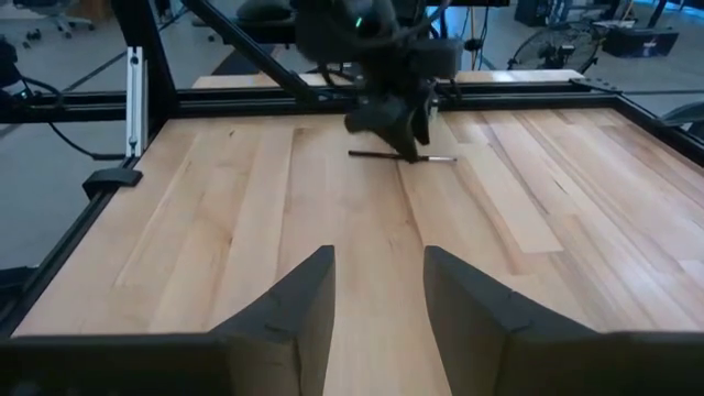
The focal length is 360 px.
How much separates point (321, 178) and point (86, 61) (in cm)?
380.6

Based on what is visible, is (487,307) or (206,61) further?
(206,61)

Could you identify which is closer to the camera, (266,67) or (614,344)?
(614,344)

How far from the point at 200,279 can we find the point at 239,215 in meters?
0.09

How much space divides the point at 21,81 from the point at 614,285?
80.1 cm

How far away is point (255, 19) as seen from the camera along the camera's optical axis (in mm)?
772

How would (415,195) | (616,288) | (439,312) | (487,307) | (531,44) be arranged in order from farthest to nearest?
(531,44) > (415,195) > (616,288) > (439,312) > (487,307)

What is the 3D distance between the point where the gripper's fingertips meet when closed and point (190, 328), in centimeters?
22.4

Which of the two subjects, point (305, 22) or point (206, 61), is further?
point (206, 61)

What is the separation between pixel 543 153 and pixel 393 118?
243mm

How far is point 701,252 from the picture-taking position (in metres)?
0.34

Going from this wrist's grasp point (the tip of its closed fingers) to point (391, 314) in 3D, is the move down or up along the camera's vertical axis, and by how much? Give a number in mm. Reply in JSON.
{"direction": "down", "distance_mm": 72}

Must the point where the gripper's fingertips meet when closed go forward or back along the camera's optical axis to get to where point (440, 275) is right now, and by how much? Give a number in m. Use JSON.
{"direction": "back", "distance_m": 0.019}

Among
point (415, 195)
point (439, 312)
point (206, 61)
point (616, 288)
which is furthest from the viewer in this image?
point (206, 61)

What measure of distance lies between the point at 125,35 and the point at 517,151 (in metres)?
0.54

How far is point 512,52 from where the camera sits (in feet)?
10.40

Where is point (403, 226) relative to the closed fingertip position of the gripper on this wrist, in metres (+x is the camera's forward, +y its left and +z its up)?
(0.253, -0.044, -0.008)

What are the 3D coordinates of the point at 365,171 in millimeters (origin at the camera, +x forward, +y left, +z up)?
(437, -21, 35)

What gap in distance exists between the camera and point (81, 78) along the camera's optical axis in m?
2.85

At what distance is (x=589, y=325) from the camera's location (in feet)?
0.90

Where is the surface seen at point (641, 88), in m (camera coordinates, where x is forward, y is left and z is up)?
(2.781, -2.300, 0.876)

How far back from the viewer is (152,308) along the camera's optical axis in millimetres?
286

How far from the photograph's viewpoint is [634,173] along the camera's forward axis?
0.44m

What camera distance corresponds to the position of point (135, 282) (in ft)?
1.00

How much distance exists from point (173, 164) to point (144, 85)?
130 mm

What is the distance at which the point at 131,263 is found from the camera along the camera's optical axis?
32.1 cm

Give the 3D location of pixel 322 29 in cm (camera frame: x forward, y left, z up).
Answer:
(31.5, 2.3, 15.1)
